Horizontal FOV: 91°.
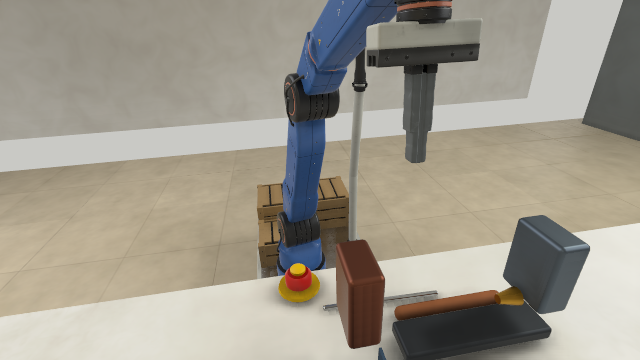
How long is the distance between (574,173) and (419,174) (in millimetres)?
1363

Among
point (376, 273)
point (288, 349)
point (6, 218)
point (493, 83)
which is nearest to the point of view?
point (376, 273)

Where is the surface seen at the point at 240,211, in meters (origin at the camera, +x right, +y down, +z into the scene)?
(-0.620, 0.246, 2.480)

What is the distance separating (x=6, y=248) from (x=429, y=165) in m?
3.402

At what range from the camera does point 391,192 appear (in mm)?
2662

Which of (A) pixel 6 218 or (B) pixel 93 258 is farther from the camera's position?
(A) pixel 6 218

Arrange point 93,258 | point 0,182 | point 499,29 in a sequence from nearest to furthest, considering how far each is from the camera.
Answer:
point 93,258 → point 0,182 → point 499,29

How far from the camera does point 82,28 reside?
3980 millimetres

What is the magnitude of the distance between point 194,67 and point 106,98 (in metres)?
1.278

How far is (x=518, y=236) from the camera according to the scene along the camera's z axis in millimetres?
518

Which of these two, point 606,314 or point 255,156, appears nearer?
point 606,314

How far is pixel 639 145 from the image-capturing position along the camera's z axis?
3379mm

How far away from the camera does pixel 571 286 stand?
0.475 m

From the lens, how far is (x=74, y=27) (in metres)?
3.961

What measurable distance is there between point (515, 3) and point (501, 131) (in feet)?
7.448

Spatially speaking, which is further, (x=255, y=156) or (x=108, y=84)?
(x=108, y=84)

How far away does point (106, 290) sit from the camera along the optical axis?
5.832 ft

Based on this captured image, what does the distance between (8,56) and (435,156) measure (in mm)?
5306

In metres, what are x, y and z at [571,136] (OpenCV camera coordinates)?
(2.927, -0.506, 3.699)

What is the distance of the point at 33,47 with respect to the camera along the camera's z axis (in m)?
3.980

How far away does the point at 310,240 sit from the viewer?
47.29 inches

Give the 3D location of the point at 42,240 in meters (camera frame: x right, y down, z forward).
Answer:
(-1.946, 0.424, 2.230)

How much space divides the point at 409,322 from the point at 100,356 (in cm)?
54.8
